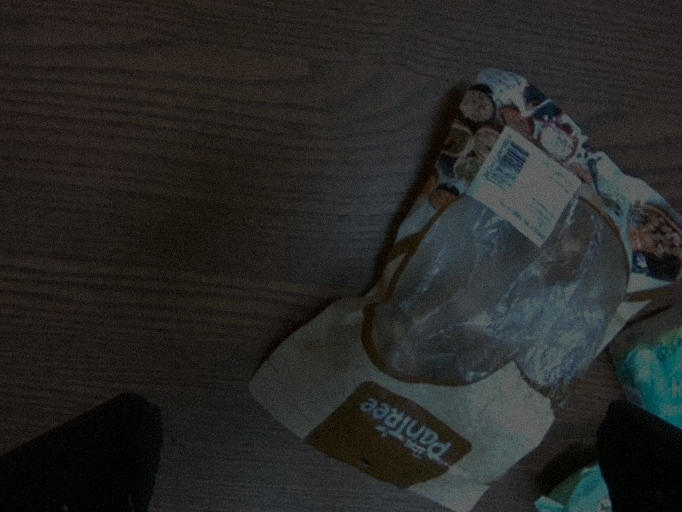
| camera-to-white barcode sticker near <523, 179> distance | 21 centimeters |
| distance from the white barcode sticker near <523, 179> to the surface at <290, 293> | 14 centimeters |
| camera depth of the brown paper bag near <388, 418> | 23 centimeters |
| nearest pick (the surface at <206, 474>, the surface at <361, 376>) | The surface at <361, 376> |
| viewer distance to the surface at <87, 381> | 26 centimeters |
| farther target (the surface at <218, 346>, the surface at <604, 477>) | The surface at <218, 346> |
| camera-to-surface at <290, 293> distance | 26 centimeters |
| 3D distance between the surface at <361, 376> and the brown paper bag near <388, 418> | 3 centimeters |
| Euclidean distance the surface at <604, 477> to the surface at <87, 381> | 26 centimeters |
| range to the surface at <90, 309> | 26 centimeters |
